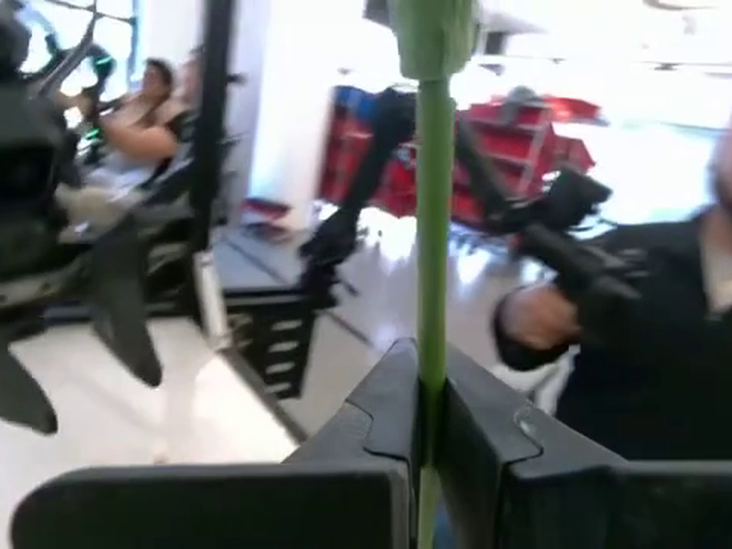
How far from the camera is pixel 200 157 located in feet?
2.308

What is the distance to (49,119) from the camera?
22.8cm

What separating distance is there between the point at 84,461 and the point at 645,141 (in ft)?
15.644

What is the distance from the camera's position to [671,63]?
4154mm

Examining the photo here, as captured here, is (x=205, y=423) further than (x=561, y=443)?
Yes

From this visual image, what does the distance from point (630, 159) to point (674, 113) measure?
21.04 inches

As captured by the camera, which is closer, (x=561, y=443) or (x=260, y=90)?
(x=561, y=443)

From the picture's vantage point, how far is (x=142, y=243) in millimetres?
259

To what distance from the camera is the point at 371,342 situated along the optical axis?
320.3cm

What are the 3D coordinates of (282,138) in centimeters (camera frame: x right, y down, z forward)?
(-77.9, -128.1, 467.0)

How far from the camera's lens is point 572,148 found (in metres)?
4.563

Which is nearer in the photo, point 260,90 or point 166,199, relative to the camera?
point 166,199

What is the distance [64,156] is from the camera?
0.233 m

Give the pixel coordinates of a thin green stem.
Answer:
(423, 261)

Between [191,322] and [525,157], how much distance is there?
4668mm

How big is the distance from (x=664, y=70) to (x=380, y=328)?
338.1cm

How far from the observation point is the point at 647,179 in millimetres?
4168

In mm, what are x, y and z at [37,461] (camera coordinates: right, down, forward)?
(-284, 162, 428)
